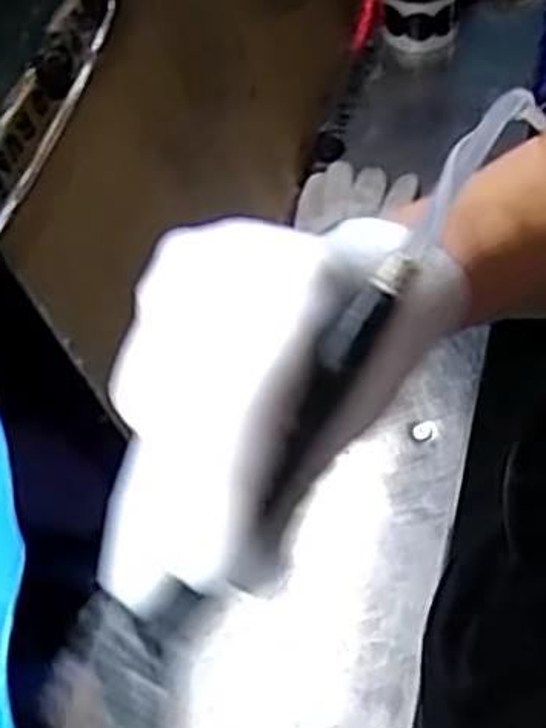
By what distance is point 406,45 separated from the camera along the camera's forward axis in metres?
0.96

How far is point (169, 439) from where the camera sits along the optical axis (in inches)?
9.55

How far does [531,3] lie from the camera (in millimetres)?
998

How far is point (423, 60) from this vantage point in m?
0.97

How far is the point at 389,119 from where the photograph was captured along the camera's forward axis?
0.93 m

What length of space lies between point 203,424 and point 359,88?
0.77 meters

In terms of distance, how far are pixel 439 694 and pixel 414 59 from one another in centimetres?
75.0

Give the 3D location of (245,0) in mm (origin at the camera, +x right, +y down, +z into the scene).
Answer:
(-22, -302, 769)

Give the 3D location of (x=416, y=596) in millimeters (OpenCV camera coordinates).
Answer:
(104, 168, 640)

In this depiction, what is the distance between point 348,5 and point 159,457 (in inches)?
36.40

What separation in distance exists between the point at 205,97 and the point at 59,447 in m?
0.29

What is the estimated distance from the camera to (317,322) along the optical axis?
221mm

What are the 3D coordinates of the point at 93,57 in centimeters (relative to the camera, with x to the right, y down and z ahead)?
(-9.7, -16.7, 51.1)

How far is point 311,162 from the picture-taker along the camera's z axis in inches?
34.95

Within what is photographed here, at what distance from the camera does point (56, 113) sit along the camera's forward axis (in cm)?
48.5

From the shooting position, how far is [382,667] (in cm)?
61.7
